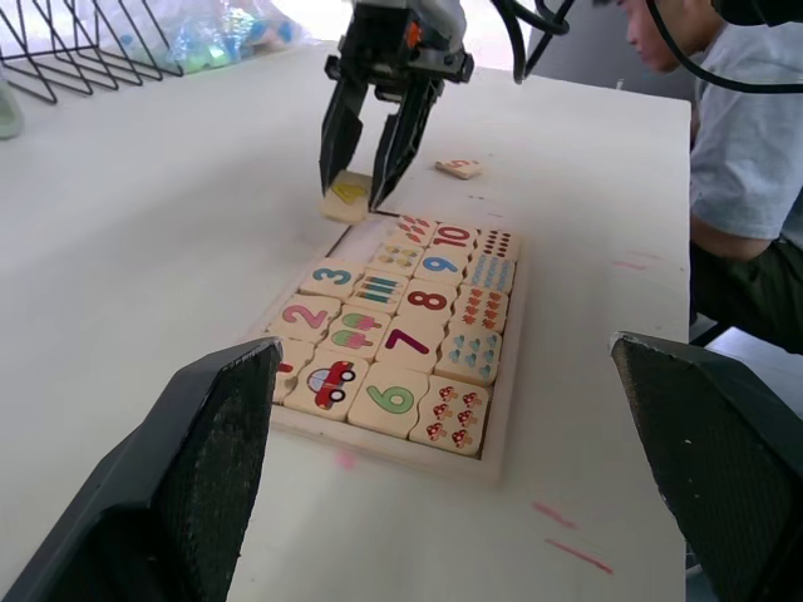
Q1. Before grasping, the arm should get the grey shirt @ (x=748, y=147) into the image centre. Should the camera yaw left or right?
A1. right

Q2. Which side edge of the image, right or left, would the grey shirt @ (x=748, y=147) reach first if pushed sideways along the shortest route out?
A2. right

